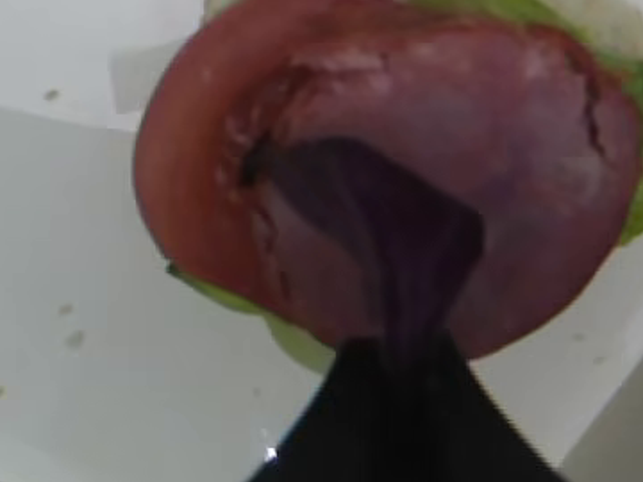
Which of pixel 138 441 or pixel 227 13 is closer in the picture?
pixel 227 13

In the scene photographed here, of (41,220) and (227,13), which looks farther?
(41,220)

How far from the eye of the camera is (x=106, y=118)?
0.181 m

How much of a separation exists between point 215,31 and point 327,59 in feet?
0.075

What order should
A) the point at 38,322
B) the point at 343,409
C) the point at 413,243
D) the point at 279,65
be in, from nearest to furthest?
the point at 343,409 < the point at 413,243 < the point at 279,65 < the point at 38,322

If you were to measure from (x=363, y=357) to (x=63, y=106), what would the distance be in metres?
0.099

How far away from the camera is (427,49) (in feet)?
0.427

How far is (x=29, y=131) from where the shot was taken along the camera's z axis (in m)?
0.182

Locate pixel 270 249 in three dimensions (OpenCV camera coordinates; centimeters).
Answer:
(-0.8, 0.1, 14.4)

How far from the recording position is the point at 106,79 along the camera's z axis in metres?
0.178

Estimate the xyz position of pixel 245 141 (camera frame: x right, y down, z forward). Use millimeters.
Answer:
(-13, -17, 154)

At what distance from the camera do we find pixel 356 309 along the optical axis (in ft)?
0.492

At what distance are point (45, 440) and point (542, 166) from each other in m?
0.134

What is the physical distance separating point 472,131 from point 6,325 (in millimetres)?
117

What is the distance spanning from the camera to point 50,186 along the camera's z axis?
18.7cm

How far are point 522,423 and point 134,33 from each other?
126mm

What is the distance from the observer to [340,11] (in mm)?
139

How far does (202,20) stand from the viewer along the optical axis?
0.164m

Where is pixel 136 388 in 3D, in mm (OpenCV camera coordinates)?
(-42, 33, 206)

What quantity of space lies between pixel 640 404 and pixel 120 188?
12.8cm

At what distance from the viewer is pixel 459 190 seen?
0.464 feet

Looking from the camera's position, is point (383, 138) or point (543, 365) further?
point (543, 365)

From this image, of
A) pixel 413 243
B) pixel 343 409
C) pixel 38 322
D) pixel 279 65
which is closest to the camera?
pixel 343 409
